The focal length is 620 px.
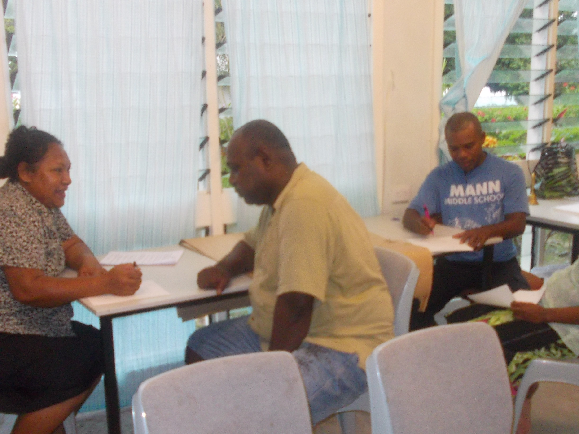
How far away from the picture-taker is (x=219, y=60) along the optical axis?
10.0ft

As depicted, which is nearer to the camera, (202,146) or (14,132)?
(14,132)

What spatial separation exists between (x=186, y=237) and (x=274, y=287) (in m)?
1.11

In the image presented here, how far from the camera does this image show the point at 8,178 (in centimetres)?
238

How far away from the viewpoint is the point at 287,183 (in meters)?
1.96

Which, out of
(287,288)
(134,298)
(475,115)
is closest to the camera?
(287,288)

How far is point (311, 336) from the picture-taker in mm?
1996

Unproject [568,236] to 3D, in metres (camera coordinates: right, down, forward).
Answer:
(2.06, 0.14, 4.60)

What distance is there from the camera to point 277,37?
10.2 ft

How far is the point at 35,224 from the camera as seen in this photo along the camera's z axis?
2152 millimetres

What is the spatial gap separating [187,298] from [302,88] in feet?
4.78

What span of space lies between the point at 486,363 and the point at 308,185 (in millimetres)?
732

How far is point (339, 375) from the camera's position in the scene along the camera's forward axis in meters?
1.88

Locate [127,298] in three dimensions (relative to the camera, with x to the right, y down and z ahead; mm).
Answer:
(-556, 279, 2122)

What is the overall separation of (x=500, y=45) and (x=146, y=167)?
2286mm

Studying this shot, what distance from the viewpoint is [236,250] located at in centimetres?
243

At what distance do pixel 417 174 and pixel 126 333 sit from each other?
189cm

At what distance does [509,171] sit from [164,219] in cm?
172

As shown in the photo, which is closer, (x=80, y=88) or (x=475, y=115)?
(x=80, y=88)

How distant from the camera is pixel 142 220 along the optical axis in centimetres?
291

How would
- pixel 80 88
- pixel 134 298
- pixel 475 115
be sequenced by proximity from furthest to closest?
1. pixel 475 115
2. pixel 80 88
3. pixel 134 298

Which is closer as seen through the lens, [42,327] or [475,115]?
[42,327]

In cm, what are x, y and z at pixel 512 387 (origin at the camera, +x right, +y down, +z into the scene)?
(83, 63, 228)
